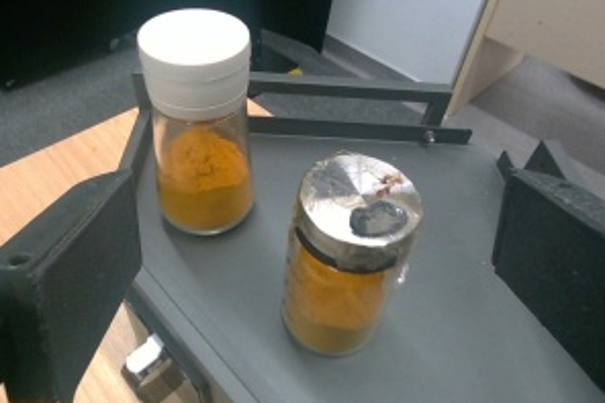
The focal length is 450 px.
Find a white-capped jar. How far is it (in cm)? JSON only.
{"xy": [197, 121], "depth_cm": 23.6}
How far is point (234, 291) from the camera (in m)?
0.275
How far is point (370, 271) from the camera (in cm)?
19.5
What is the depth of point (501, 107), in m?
1.907
